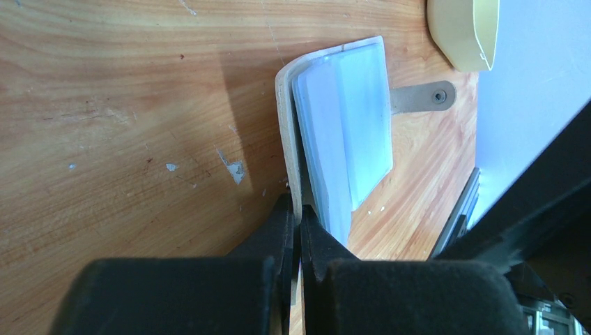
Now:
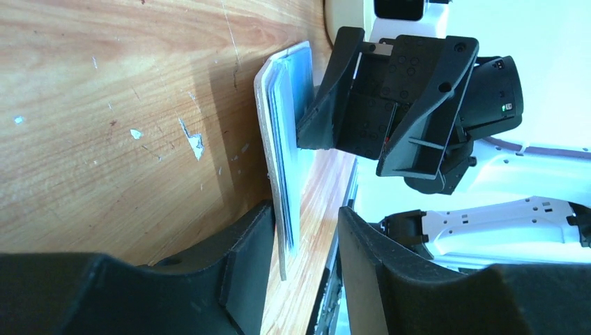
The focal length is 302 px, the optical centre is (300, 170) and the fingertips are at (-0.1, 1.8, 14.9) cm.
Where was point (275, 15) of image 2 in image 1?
[346, 32]
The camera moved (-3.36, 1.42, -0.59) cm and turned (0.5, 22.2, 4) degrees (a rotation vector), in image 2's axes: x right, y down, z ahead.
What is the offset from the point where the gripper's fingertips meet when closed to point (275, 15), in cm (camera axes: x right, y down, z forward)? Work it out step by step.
Match in image 1: (346, 32)
Lens distortion: small
Corrected for the turn = (346, 32) rotated by (-0.5, -22.2, -4) degrees = (217, 33)
Parallax in x = 217 - 275 = -58 px
Pixels from centre = 217 - 300 = -83 px
Depth = (focal length * move right - pixels from centre * move ahead) / parallax = (302 * (-3.36) - (-83) * (-0.59)) / (-58) = (-1014.72 - 48.97) / (-58) = -1063.69 / (-58) = 18.3 cm
Right of the camera = (x - centre x) * depth / focal length = (275 - 300) * 18.3 / 302 = -1.5 cm
Down from the camera = (y - centre y) * depth / focal length = (15 - 170) * 18.3 / 302 = -9.4 cm
From the fingertips = (right, down, depth) - fingertips = (-1.5, -9.4, 18.3) - (-0.1, 1.8, 14.9) = (-1.4, -11.2, 3.4) cm
If I closed now, would that point be between the fingertips? no
